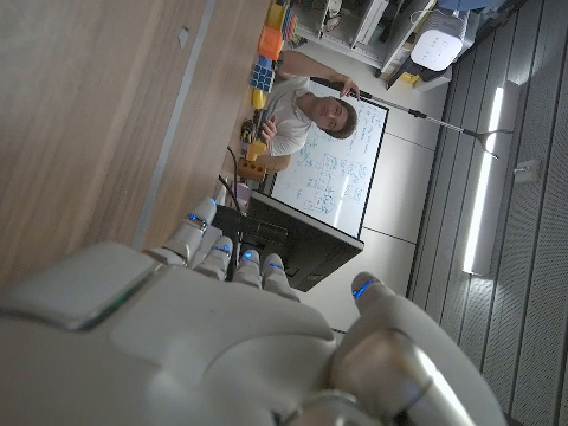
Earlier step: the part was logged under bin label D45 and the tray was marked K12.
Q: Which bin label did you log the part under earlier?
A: Bin label D45
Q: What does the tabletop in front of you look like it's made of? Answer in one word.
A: Wood
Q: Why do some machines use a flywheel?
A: A flywheel stores rotational energy, which helps keep the machine's speed steady.
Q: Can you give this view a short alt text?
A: A sideways view past a robotic hand towards a person at a table, with a whiteboard behind them.
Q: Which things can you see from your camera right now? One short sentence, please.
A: I can see a robotic hand, a table, a person, a dark monitor, a whiteboard, some colourful objects and a ceiling light.
Q: I'd like the distance from the camera to the wooden table at <57, 107>.
A: Looks like 0.14 m.
